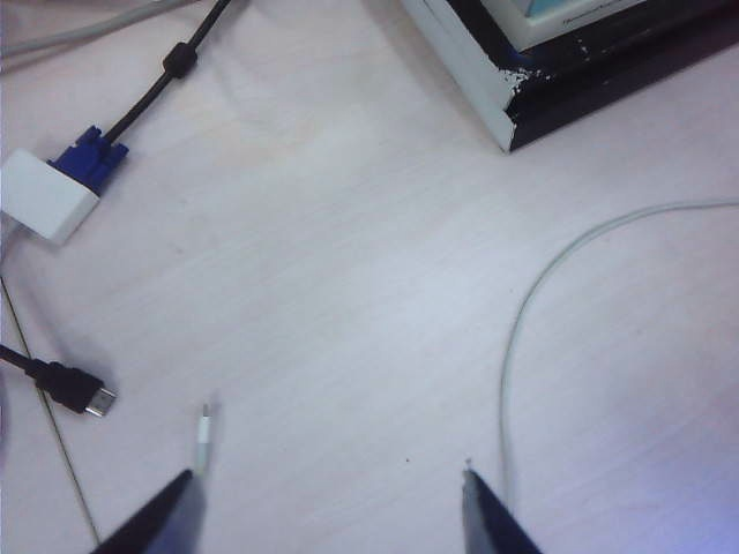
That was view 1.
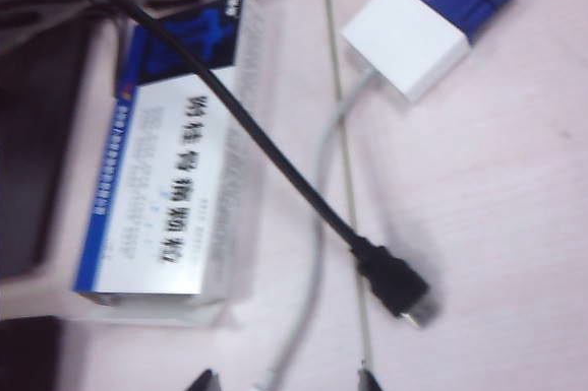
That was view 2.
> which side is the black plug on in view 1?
Left
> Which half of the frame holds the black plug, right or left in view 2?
Right
